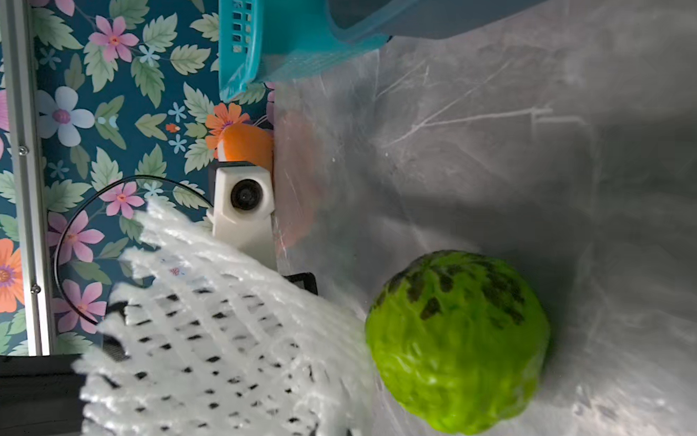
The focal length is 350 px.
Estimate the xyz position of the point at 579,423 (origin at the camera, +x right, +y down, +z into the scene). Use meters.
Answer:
(0.089, 0.075, 0.139)

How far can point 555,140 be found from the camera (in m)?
0.154

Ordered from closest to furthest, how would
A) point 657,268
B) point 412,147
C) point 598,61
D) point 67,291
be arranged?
1. point 657,268
2. point 598,61
3. point 412,147
4. point 67,291

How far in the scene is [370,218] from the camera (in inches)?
11.75

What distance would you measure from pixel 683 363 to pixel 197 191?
27.33 inches

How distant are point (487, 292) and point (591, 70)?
86 mm

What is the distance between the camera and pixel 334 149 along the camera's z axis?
0.371 metres

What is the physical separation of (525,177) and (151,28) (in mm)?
675

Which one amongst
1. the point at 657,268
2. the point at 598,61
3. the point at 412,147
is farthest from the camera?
the point at 412,147

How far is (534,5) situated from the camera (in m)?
0.159

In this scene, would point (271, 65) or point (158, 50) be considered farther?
point (158, 50)

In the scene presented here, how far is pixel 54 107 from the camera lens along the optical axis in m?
0.561

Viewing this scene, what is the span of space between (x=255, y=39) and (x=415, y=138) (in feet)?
0.370

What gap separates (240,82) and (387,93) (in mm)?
108

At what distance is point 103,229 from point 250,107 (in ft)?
1.139

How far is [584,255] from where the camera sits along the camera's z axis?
141 millimetres

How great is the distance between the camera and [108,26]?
58.2cm

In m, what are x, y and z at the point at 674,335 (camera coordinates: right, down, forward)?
(0.100, 0.035, 0.116)

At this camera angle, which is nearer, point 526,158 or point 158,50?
point 526,158

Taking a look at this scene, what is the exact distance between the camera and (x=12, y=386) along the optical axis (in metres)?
0.244

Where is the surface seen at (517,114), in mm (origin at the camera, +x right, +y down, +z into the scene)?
(76, -43, 171)

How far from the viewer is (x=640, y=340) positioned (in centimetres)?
12.3

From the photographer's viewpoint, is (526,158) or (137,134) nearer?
(526,158)
